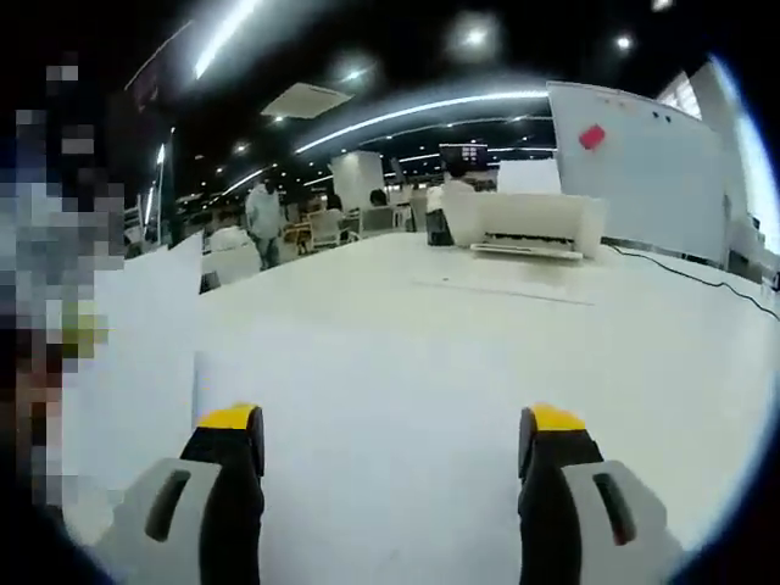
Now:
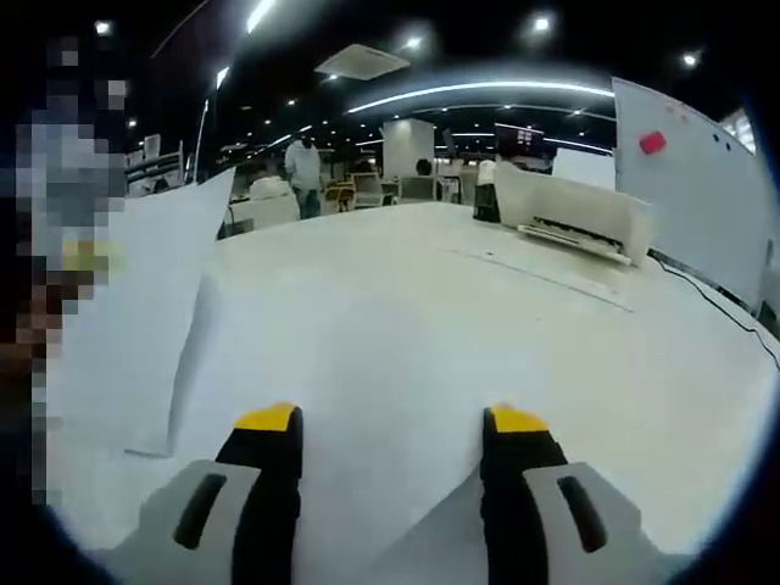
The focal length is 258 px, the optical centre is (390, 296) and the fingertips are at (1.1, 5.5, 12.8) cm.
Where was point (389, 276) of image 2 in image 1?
[353, 317]
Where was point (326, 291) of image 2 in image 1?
[297, 340]
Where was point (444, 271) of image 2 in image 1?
[403, 304]
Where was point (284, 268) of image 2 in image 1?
[255, 322]
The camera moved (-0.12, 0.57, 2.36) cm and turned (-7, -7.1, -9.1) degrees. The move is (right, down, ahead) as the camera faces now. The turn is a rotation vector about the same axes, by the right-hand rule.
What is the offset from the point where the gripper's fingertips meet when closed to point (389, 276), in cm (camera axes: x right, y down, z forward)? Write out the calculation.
Match in image 1: (353, 317)
Lens distortion: small
With the camera's turn undone = (353, 317) rotated by (7, 7.1, 9.1) degrees = (385, 282)
Shift in y = 282 - 276 = 6 px, too small to triangulate
Depth: about 29.0 cm
Right of the camera = (x - centre x) * depth / focal length = (389 - 390) * 29.0 / 258 = -0.1 cm
Down from the camera = (y - centre y) * depth / focal length = (276 - 296) * 29.0 / 258 = -2.2 cm
Offset = (right, down, depth) - fingertips = (-0.1, -2.2, 29.0) - (1.1, 5.5, 12.8) = (-1.2, -7.7, 16.2) cm
Between the fingers? no
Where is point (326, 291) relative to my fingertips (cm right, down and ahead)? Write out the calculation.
Match in image 1: (297, 340)
Lens distortion: small
With the camera's turn undone = (297, 340) rotated by (7, 7.1, 9.1) degrees = (329, 295)
Shift in y = 295 - 291 = 4 px, too small to triangulate
Depth: about 25.5 cm
Right of the camera: about -6.6 cm
Down from the camera: about -0.5 cm
Offset = (right, down, depth) - fingertips = (-6.6, -0.5, 25.5) - (1.1, 5.5, 12.8) = (-7.7, -6.0, 12.7) cm
Between the fingers? no
